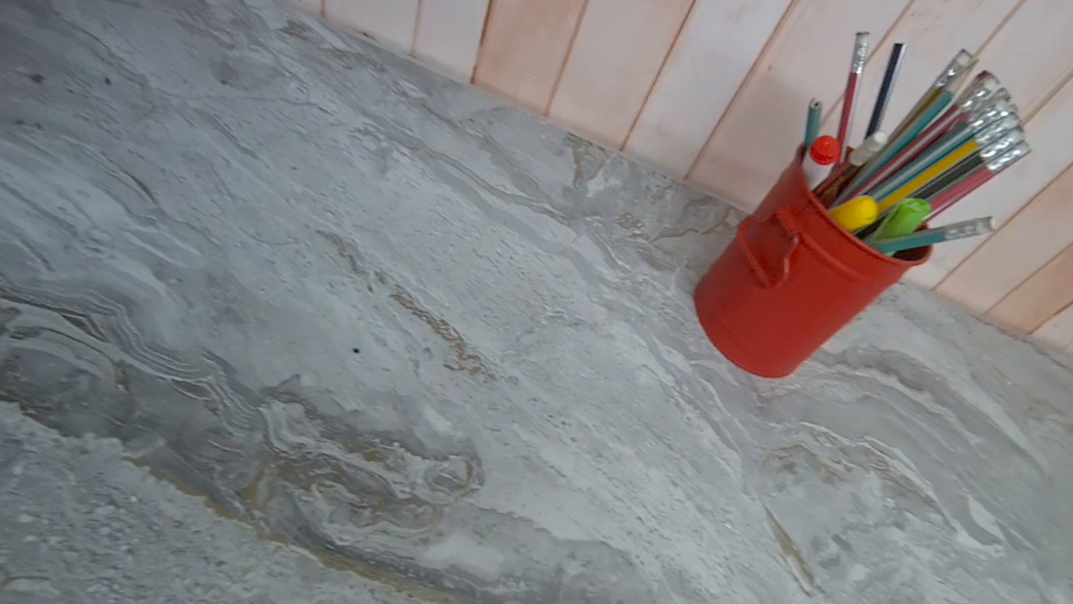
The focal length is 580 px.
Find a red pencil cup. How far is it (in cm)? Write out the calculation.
Pixel: (794, 277)
Opposite edges: (732, 362), (843, 229)
Apparent span = √((843 - 732)² + (362 - 229)²) = 173 px
Real span ≈ 10.9 cm
Depth = focal length · real span / apparent span = 580 · 10.9 / 173 = 36.5 cm
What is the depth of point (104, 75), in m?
0.319
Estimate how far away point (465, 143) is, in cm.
40.0
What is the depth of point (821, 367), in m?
0.429
